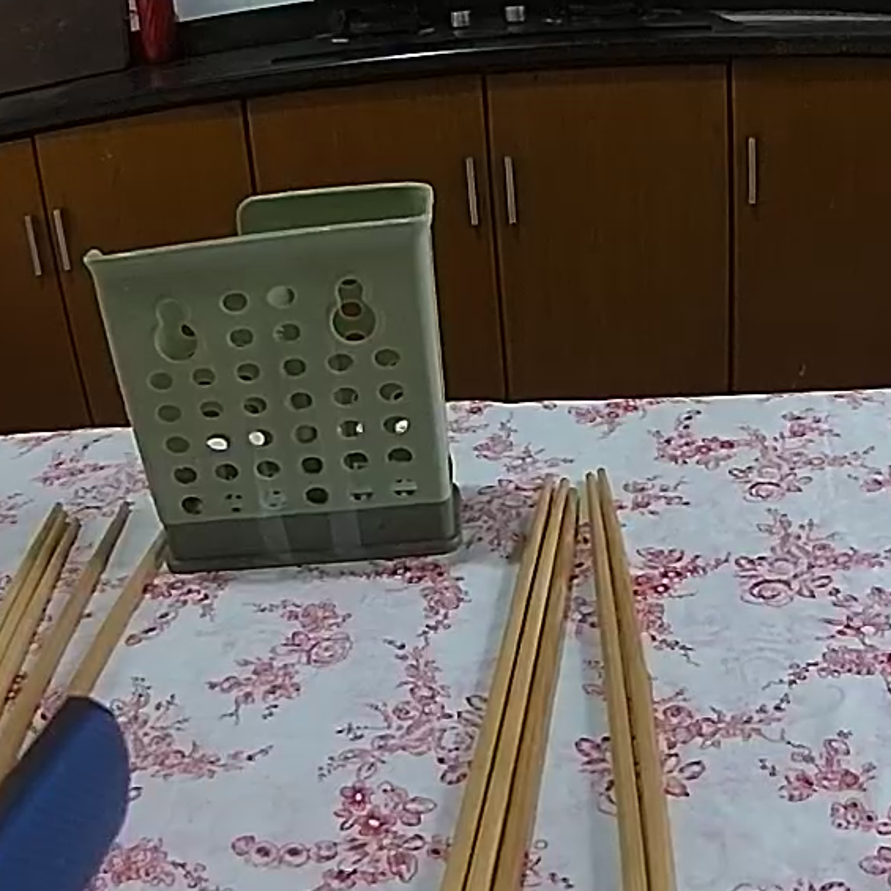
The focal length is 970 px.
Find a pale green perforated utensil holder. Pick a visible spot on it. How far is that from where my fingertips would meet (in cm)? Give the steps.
Where the fingertips would meet: pixel (538, 707), depth: about 12.9 cm
Pale green perforated utensil holder: pixel (276, 354), depth: about 35.8 cm
Ahead = object depth - fingertip depth = 35.8 - 12.9 = 22.9 cm
Right of the fingertips: about -9.7 cm
Down from the fingertips: about -6.9 cm
Straight-line distance = sqrt(ahead^2 + right^2 + down^2) = sqrt(22.9^2 + (-9.7)^2 + (-6.9)^2) = 25.8 cm
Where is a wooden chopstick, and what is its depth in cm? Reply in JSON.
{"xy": [495, 702], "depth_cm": 31.0}
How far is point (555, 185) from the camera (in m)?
1.48
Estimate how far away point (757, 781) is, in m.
0.28
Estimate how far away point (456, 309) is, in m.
1.57
